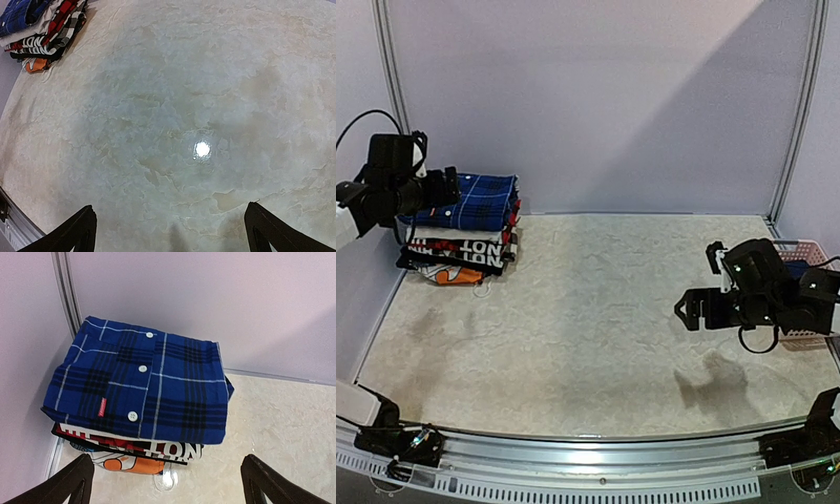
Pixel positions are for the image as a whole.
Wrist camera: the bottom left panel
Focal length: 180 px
> Gripper needs to go left or right to reach the plaid shirt at <147, 386>?
left
> Give the along-axis distance from the fingertip plane to the plaid shirt at <147, 386>. (in centimetres)
16.3
